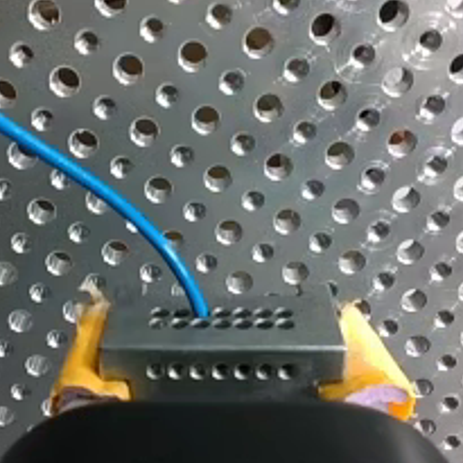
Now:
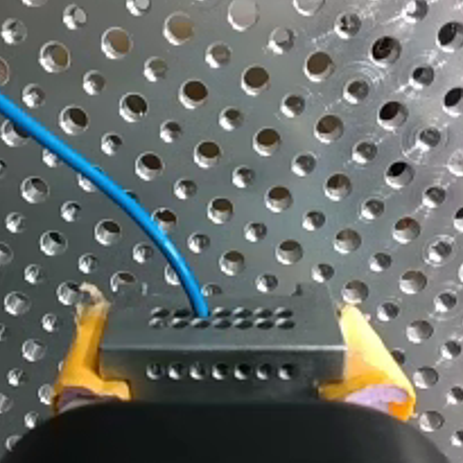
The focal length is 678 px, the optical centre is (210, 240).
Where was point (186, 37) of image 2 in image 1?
out of view
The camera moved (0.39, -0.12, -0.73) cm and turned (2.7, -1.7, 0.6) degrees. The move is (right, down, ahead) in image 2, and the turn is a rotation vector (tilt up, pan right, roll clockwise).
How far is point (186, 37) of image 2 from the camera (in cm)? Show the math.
Match in image 1: out of view, so can't triangulate
Estimated depth ≈ 21.1 cm
